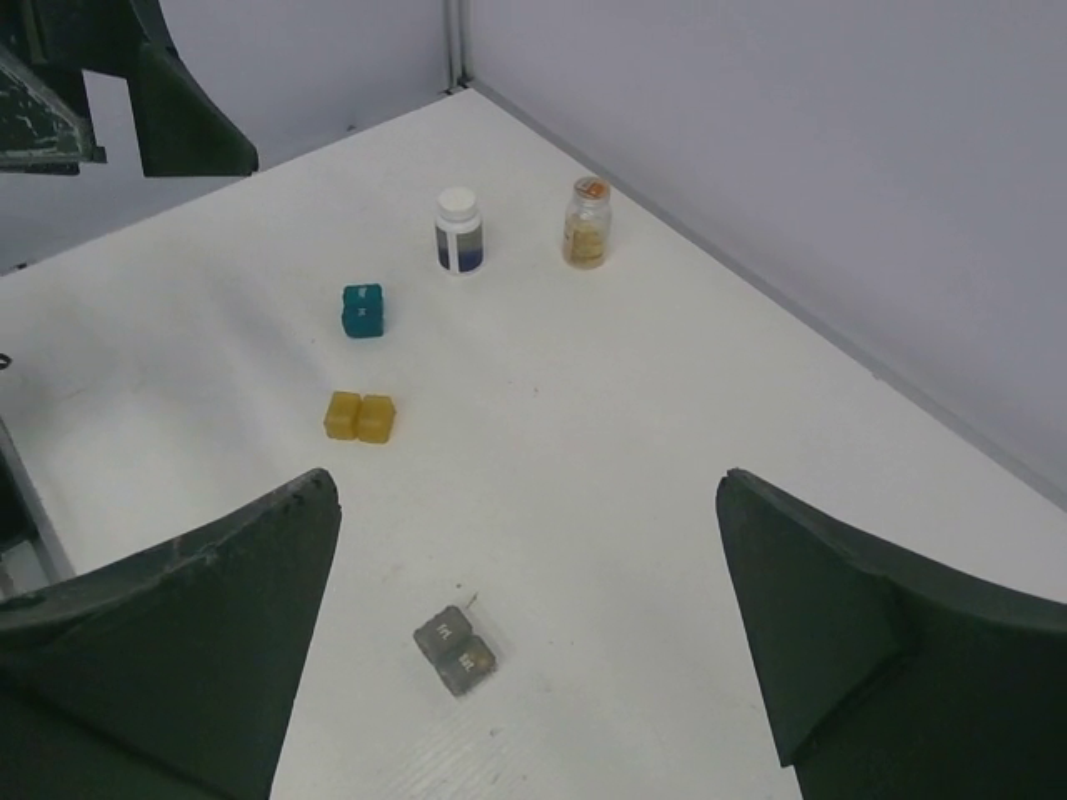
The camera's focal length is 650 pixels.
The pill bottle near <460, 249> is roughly 48 mm across.
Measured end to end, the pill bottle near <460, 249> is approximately 94 mm.
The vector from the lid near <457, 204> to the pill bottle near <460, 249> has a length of 50 mm.
